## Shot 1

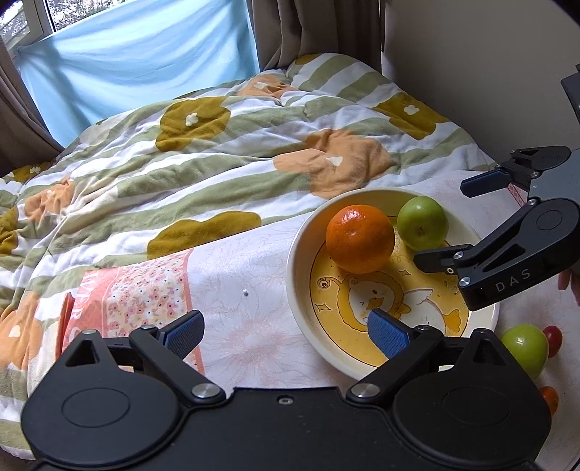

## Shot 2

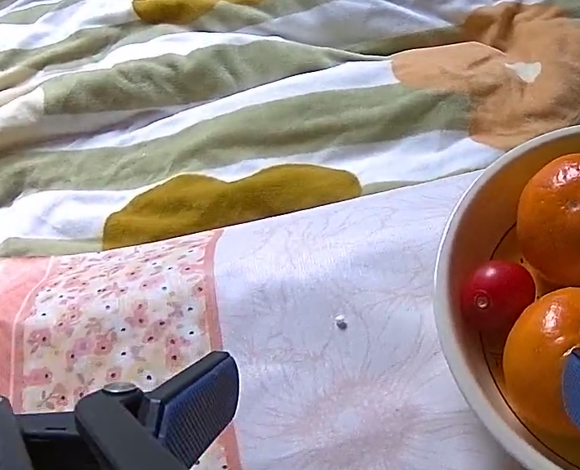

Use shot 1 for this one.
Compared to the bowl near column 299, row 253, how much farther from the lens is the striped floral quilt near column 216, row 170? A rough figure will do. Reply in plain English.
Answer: The difference in camera distance, the striped floral quilt near column 216, row 170 minus the bowl near column 299, row 253, is 402mm.
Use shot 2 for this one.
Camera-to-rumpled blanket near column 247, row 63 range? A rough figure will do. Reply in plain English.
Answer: The depth of the rumpled blanket near column 247, row 63 is 698mm.
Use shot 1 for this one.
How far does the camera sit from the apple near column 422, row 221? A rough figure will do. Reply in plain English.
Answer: Measured from the camera, the apple near column 422, row 221 is 220mm away.
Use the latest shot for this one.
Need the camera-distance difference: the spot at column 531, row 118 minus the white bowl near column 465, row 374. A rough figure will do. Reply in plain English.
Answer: Seen from the camera, the spot at column 531, row 118 lies further off than the white bowl near column 465, row 374 by about 360mm.
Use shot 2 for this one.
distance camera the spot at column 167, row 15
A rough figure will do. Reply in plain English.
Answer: The spot at column 167, row 15 appears at a camera distance of 795mm.
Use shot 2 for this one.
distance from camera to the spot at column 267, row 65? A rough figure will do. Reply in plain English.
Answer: The scene depth at the spot at column 267, row 65 is 692mm.
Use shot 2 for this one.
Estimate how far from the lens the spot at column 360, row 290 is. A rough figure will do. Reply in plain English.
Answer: The camera is separated from the spot at column 360, row 290 by 282mm.
